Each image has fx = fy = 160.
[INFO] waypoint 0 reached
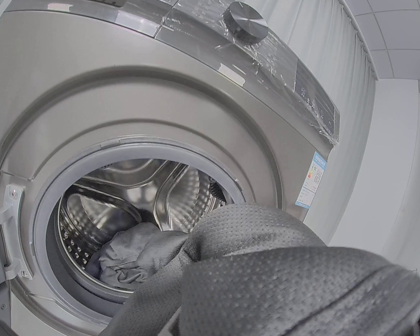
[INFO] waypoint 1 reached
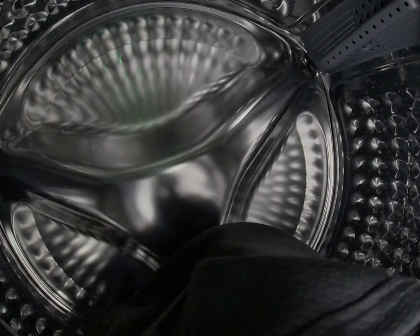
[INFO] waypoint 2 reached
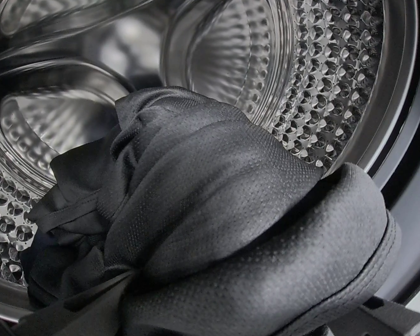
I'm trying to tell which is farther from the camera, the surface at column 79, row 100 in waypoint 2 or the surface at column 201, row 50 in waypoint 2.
the surface at column 201, row 50 in waypoint 2

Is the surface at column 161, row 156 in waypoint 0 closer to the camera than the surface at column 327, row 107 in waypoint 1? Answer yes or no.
yes

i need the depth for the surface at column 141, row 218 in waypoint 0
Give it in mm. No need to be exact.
roughly 448 millimetres

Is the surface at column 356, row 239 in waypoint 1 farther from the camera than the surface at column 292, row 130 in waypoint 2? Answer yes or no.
no

